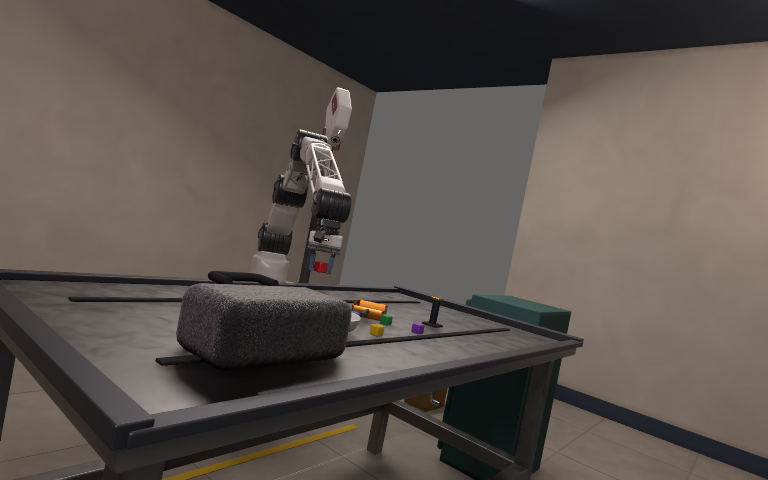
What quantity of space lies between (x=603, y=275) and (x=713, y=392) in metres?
1.048

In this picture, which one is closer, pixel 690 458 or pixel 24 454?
pixel 24 454

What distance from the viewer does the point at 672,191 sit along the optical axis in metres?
3.504

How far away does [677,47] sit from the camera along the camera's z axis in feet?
11.705

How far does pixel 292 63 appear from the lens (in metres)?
5.204

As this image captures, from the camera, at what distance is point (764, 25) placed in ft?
10.068

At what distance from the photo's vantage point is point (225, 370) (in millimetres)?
817

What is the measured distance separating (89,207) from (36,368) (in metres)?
3.732

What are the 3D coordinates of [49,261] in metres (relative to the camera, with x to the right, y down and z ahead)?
(-2.654, 0.171, 3.763)

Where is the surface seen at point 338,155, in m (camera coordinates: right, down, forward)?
(-0.571, -1.060, 5.948)

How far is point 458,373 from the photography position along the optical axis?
1096 millimetres

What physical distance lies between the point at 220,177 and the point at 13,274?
3748 mm

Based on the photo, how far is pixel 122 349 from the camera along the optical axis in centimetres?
84.0

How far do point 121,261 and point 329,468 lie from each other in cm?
305.3

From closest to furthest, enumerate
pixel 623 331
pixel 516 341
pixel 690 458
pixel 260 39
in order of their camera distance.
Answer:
pixel 516 341 < pixel 690 458 < pixel 623 331 < pixel 260 39

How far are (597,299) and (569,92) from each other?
69.50 inches

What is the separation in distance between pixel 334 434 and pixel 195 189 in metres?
3.062

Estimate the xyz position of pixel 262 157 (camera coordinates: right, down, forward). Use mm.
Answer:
(-1308, -888, 5107)

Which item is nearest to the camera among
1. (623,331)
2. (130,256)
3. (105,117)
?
(623,331)

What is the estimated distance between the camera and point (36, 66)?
3500 mm

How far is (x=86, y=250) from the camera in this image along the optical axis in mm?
3952

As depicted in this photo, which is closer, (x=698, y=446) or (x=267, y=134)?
(x=698, y=446)
